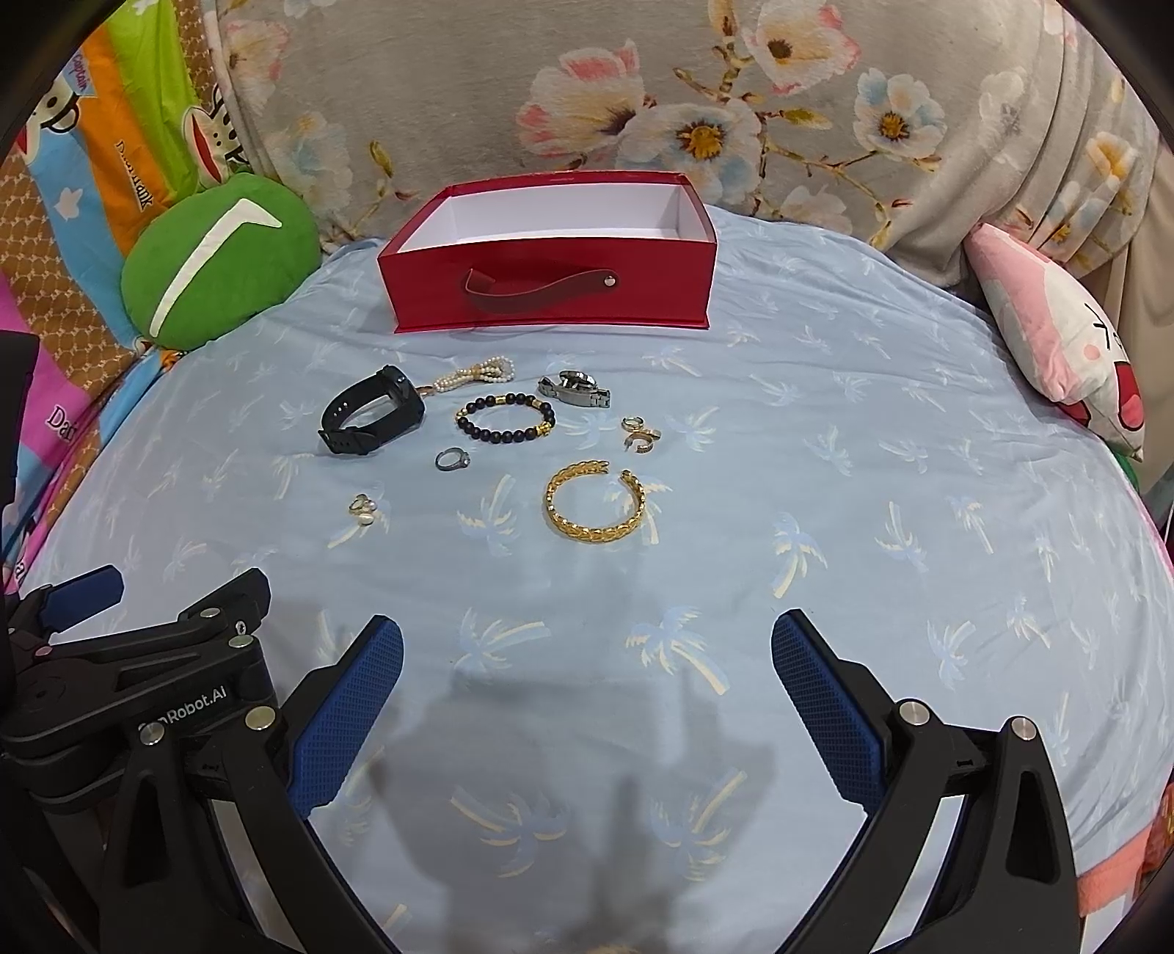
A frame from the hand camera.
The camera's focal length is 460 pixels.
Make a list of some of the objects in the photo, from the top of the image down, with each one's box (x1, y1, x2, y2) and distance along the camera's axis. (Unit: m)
red box: [379, 171, 717, 331]; 0.357 m
floral blanket: [29, 211, 1174, 954]; 0.181 m
pearl bracelet: [417, 355, 515, 396]; 0.357 m
black smart band: [319, 365, 424, 456]; 0.304 m
silver metal watch: [537, 370, 610, 408]; 0.339 m
gold bracelet: [544, 460, 646, 544]; 0.252 m

